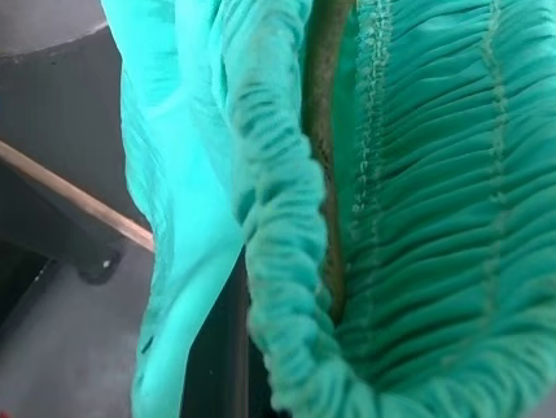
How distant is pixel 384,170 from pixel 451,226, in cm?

2.0 cm.

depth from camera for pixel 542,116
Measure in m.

0.076 m.

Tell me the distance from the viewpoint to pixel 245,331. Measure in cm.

6.5 cm.

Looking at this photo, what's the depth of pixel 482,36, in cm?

9.1 cm.

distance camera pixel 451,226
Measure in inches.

3.0 in.

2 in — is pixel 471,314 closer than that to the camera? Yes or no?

No.

